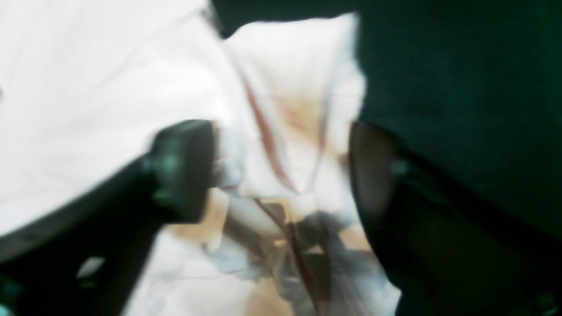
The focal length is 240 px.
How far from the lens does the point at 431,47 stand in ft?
0.403

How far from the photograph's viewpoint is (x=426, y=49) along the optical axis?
0.406 ft

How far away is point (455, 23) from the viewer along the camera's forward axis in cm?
11.9

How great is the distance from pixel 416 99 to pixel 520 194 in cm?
7.5

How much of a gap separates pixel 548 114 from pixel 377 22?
97 mm

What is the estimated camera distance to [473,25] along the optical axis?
11.8 cm

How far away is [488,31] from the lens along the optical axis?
4.62 inches

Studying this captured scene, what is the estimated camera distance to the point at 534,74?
0.382ft

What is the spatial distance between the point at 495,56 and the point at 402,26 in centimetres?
4.7

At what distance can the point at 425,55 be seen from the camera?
0.124 m

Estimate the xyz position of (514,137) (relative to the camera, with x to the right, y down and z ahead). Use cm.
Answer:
(12.0, -1.1, 12.2)

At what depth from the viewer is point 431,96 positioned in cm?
12.6

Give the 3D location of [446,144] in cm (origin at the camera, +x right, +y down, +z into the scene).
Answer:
(8.9, -0.8, 12.8)

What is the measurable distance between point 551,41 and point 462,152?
65mm

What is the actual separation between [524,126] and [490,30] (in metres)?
0.051

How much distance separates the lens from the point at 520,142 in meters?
0.122

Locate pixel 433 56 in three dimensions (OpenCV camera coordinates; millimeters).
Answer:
(78, -53, 123)
